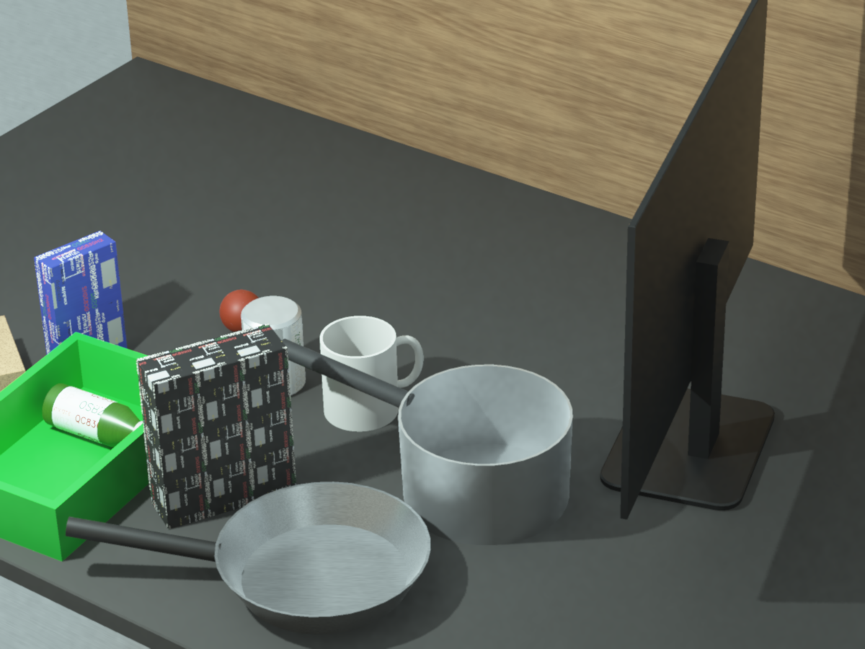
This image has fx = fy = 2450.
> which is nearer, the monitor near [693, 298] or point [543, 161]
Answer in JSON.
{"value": "monitor near [693, 298]"}
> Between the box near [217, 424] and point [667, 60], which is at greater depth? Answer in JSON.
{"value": "point [667, 60]"}
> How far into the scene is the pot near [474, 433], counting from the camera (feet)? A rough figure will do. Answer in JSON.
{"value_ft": 10}
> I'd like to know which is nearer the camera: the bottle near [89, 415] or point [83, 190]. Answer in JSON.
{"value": "bottle near [89, 415]"}
